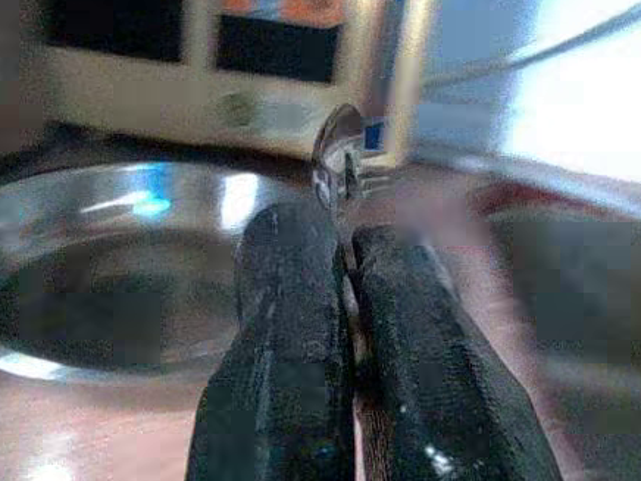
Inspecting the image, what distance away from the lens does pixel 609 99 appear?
0.47 metres

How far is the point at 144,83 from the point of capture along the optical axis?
1.081 feet

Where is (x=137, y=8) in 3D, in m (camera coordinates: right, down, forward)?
(-0.100, -0.126, 0.313)

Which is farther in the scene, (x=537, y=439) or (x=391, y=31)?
(x=391, y=31)

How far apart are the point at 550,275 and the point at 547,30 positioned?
0.19 metres

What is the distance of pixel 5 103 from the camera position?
29.0 centimetres

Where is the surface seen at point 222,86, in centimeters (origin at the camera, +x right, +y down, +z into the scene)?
(-5.5, -8.7, 32.7)

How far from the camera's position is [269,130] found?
1.107ft

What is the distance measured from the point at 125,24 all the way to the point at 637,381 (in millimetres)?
441

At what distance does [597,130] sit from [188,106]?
0.34m

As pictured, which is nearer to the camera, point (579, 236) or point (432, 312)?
point (432, 312)

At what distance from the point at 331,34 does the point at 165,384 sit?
21.9 cm

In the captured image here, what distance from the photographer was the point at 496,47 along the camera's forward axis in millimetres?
462

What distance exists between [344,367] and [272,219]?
34mm

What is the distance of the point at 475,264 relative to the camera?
308mm

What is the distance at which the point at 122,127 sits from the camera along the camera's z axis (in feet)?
1.12

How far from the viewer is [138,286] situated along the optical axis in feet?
0.77

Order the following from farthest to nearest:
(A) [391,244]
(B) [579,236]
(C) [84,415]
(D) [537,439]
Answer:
1. (B) [579,236]
2. (C) [84,415]
3. (A) [391,244]
4. (D) [537,439]

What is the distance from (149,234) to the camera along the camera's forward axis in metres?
0.26

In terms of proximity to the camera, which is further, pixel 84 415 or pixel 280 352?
pixel 84 415

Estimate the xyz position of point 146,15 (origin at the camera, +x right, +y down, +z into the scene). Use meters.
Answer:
(-0.095, -0.123, 0.314)

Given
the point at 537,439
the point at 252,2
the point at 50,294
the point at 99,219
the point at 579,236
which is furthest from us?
the point at 579,236
